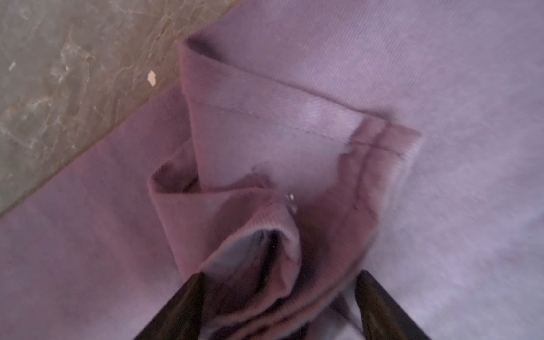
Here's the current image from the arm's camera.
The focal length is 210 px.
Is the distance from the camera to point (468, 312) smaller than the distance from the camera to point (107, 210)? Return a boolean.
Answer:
True
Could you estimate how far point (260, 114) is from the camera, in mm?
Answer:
Estimated at 92 millimetres.
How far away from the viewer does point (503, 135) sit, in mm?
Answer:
It's roughly 80 millimetres from the lens.
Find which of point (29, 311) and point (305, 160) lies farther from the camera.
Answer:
Point (29, 311) is the more distant one.
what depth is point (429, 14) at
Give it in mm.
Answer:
Roughly 81 millimetres.
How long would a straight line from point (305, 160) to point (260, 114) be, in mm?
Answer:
~27 millimetres
